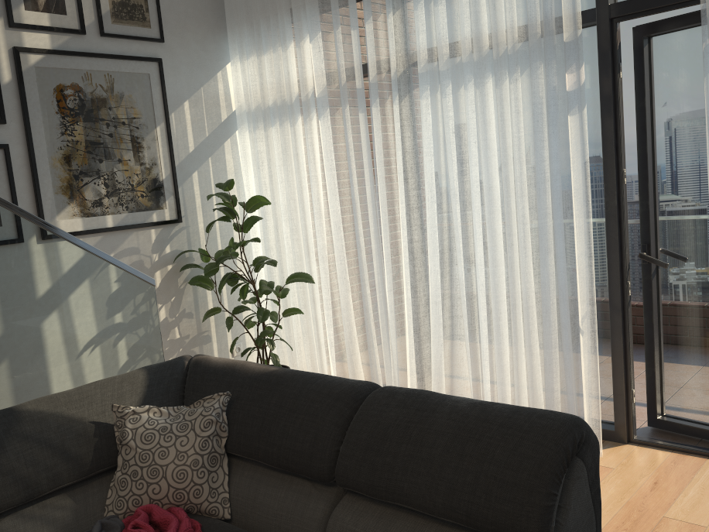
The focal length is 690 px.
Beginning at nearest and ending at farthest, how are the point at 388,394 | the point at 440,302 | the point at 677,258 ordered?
the point at 388,394 < the point at 677,258 < the point at 440,302

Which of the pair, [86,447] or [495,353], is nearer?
[86,447]

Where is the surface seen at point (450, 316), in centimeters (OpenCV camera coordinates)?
(52, 27, 372)

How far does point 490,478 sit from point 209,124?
3.36 m

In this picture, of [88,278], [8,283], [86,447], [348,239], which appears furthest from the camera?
[348,239]

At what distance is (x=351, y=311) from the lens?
4.13 m

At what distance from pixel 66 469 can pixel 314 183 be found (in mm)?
2366

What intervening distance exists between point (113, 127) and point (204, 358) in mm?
1884

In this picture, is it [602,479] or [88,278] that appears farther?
[602,479]

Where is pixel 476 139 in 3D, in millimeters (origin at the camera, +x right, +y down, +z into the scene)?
(601, -621, 3388)

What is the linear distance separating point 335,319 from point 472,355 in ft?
3.24

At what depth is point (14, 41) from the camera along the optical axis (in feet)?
11.5

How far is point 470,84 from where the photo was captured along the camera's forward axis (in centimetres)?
335

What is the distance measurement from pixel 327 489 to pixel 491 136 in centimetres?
201

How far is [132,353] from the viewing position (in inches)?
108

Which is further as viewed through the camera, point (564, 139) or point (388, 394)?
point (564, 139)

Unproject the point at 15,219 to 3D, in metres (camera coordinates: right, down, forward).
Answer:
(-1.19, -0.16, 2.40)

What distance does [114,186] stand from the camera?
3907 millimetres

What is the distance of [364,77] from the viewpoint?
4.14 meters

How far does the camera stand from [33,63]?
140 inches

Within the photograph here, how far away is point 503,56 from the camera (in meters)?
3.23

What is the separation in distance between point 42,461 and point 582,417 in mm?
2402

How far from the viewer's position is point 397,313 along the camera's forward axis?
388 centimetres
